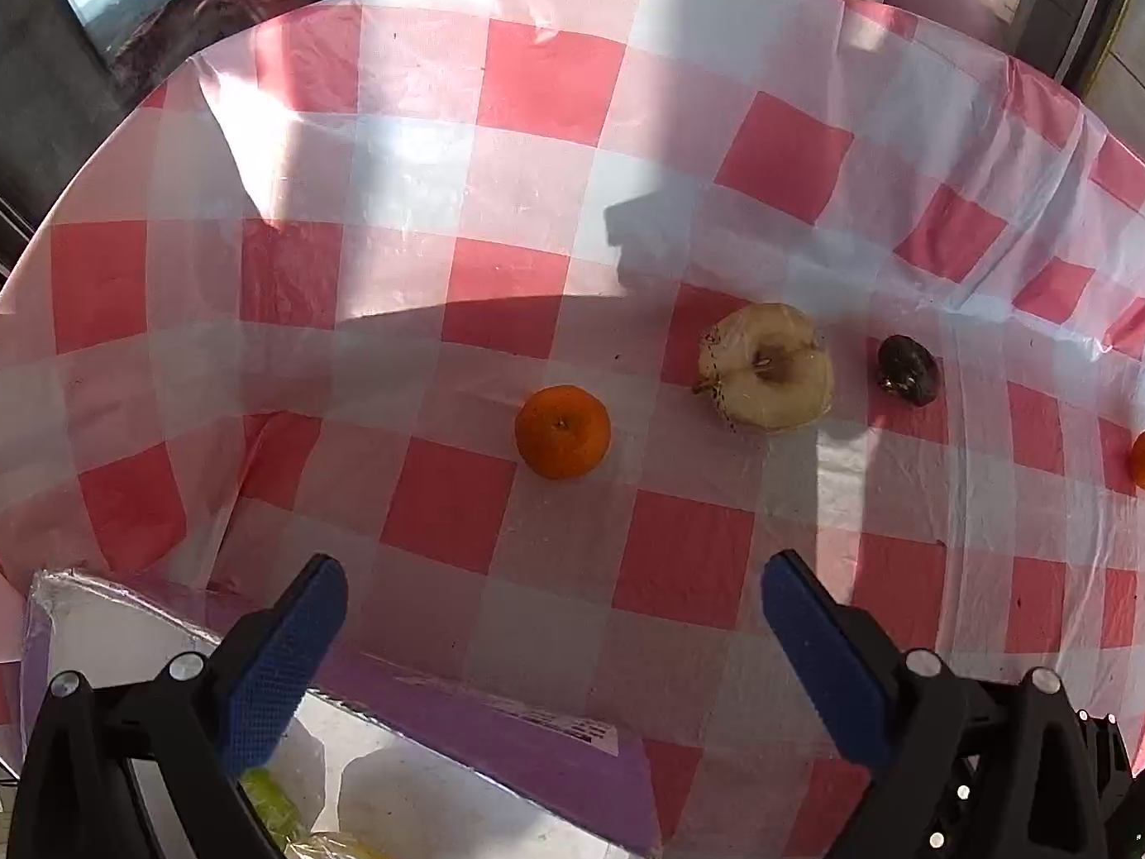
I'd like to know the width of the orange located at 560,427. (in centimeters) 4.1
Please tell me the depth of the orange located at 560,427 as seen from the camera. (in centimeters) 21.2
